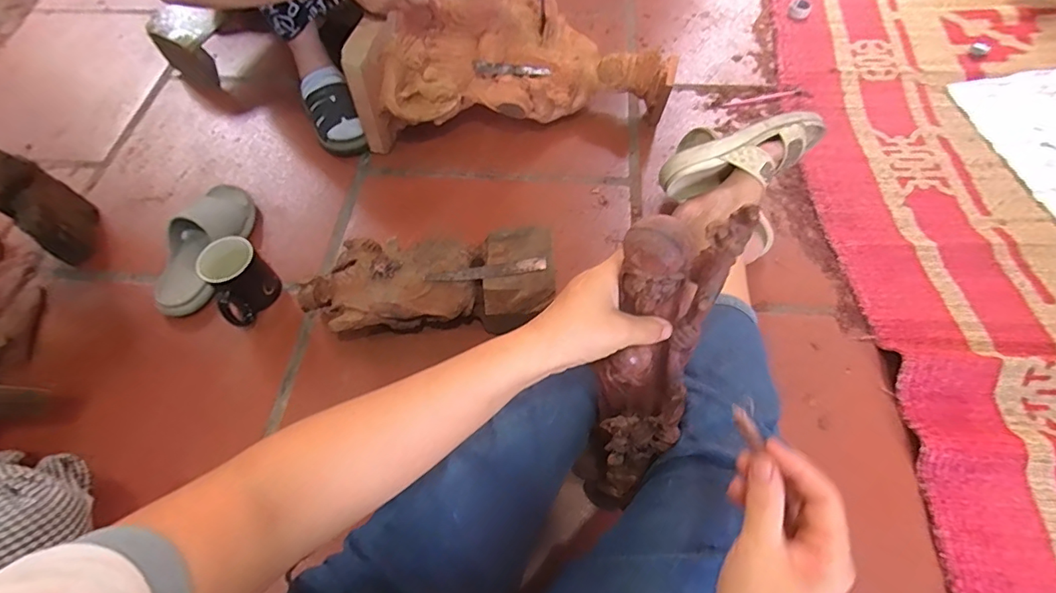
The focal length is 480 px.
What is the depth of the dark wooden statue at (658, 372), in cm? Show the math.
Edges: (690, 226), (590, 500)
Real span across the view: about 26.2 cm
Span in the image = sqrt((690 - 590)^2 + (500 - 226)^2) = 292 px
Distance from the camera = focal length * real span / span in the image = 480 * 26.2 / 292 = 43.1 cm
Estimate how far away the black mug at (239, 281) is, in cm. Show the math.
Edges: (209, 244), (262, 310)
Real span across the view: about 13.3 cm
Span in the image = sqrt((262 - 209)^2 + (310 - 244)^2) = 85 px
Distance from the camera = focal length * real span / span in the image = 480 * 13.3 / 85 = 75.1 cm
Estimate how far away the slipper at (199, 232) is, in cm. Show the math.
Edges: (235, 185), (159, 311)
Real span across the view: about 24.3 cm
Span in the image = sqrt((235 - 159)^2 + (311 - 185)^2) = 147 px
Distance from the camera = focal length * real span / span in the image = 480 * 24.3 / 147 = 79.3 cm
